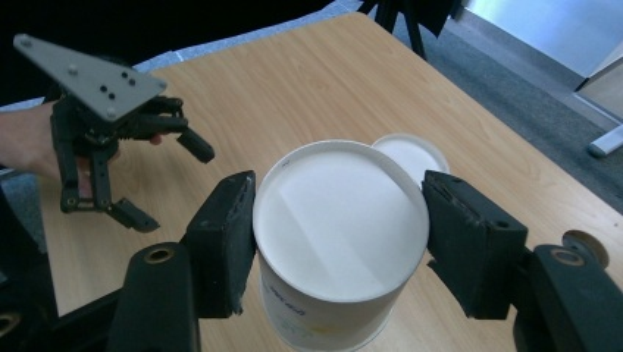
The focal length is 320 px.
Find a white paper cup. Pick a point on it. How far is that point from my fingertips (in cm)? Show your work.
Where the fingertips would meet: at (335, 200), depth ≈ 11.2 cm
White paper cup: at (340, 213), depth ≈ 9.1 cm
Forward = object depth - fingertip depth = 9.1 - 11.2 = -2.1 cm
Right of the fingertips ≈ 0.0 cm
Down from the fingertips ≈ 0.2 cm
Distance = √(forward² + right² + down²) = √((-2.1)² + 0.0² + 0.2²) = 2.1 cm
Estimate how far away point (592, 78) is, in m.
1.405
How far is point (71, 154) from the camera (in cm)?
25.2
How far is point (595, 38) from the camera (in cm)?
129.5
